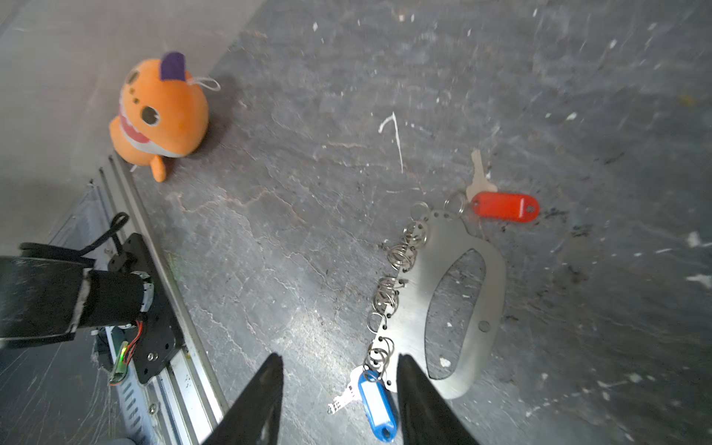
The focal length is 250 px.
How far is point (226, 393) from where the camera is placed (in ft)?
0.874

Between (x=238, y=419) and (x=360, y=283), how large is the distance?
7.25 inches

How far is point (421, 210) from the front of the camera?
23.9 cm

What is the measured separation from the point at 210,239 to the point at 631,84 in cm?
44.7

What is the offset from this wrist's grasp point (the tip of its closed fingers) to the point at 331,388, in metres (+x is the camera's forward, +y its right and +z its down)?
(0.134, -0.007, 0.092)

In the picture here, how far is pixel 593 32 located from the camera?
8.75 inches

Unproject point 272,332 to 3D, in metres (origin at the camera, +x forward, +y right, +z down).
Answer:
(0.264, -0.071, 0.109)

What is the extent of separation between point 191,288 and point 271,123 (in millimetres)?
232

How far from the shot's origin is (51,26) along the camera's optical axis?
0.364m

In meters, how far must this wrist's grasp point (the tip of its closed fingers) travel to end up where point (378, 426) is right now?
0.147

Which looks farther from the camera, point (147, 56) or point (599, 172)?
point (147, 56)

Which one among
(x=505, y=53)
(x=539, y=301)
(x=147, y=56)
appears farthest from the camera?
(x=147, y=56)

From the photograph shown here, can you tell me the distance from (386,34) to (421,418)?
0.366m

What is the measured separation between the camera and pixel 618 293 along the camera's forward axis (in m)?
0.174

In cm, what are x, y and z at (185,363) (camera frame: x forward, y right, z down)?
(29.8, -18.4, 15.7)

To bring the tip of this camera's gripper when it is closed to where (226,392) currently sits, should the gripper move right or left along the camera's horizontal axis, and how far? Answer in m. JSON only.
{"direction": "left", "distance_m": 0.120}

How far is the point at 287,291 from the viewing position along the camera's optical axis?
0.887 ft

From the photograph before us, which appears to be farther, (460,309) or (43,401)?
(43,401)

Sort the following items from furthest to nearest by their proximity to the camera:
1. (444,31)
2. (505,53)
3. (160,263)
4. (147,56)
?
(147,56)
(160,263)
(444,31)
(505,53)

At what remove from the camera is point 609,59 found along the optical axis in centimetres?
21.2

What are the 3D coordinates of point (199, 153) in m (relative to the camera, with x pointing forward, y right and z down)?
(0.391, -0.220, -0.101)

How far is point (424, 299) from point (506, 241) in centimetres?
8.1

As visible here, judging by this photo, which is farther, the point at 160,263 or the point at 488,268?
the point at 160,263

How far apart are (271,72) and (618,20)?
38.3 centimetres

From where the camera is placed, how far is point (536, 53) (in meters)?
0.236

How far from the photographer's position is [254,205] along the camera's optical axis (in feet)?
1.050

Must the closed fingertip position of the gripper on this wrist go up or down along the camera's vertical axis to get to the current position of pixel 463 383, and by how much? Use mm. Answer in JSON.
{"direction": "down", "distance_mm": 66}
